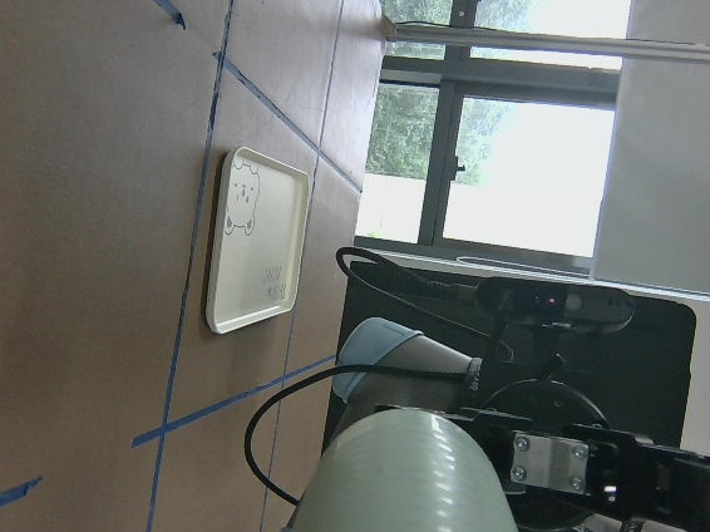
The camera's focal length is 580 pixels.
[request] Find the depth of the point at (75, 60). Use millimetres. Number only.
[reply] 415
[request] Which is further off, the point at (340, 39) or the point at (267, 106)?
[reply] point at (340, 39)
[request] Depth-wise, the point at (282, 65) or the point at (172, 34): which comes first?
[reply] point at (172, 34)
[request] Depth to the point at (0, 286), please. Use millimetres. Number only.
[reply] 376
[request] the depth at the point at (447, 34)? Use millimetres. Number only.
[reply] 1336
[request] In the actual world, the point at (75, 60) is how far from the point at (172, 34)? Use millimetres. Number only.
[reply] 135
